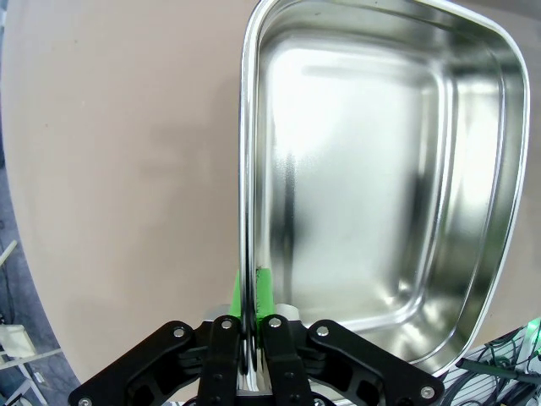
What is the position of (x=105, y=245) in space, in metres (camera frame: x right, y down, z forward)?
(-0.180, 0.042, 0.300)

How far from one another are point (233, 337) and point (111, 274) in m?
0.267

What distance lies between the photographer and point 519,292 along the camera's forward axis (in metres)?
0.326

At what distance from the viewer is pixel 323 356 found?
99mm

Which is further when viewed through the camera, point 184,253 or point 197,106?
point 184,253

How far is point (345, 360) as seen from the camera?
9.2 centimetres

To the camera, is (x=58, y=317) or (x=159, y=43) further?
(x=58, y=317)

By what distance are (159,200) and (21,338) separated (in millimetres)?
1635

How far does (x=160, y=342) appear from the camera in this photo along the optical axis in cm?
9.4

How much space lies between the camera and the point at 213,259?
0.304 metres

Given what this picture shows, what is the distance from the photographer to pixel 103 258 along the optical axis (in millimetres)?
302

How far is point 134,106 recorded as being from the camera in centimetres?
27.1

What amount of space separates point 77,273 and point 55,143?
0.152 metres

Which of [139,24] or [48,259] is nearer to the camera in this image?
[139,24]

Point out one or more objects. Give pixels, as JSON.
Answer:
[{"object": "container", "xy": [364, 169]}]

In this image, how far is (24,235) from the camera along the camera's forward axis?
0.972ft

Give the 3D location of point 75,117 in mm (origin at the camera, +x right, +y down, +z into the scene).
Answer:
(-207, -96, 270)

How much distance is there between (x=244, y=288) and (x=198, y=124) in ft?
0.649
